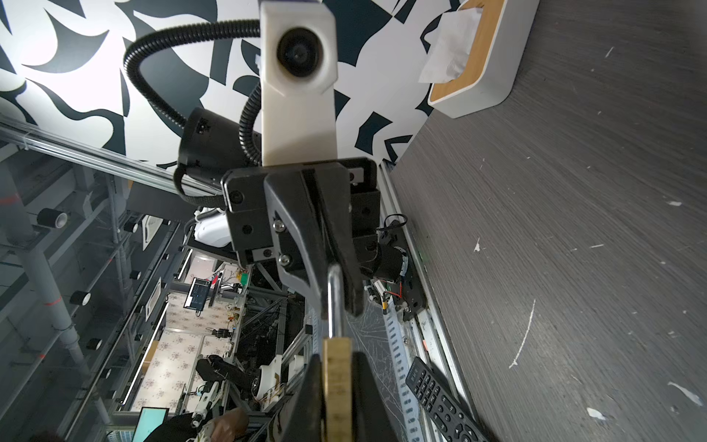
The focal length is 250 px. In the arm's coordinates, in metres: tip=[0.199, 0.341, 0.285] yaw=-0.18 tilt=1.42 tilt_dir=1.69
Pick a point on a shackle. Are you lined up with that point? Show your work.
Shackle: at (336, 325)
Spot straight below the gripper: (653, 419)
Gap right in the picture ≈ 0.024 m (measured parallel to the ground, though from here the point appears left of the landing spot)
Gap up in the picture ≈ 0.003 m
Picture right, in the arm's axes = (cos(yaw), sin(yaw)) = (cos(-0.18), sin(-0.18)) = (0.984, -0.179)
Picture up, in the arm's axes = (-sin(yaw), cos(yaw)) = (0.179, 0.984)
Move = gap right × picture right + gap up × picture up = 0.024 × (0.984, -0.179) + 0.003 × (0.179, 0.984) = (0.024, -0.001) m
New position = tip + move = (0.199, 0.341) + (0.024, -0.001) = (0.223, 0.340) m
Length of the move = √(0.024² + (-0.001)²) = 0.024 m
Lined up (within 0.02 m)? 0.024 ≥ 0.02, so no
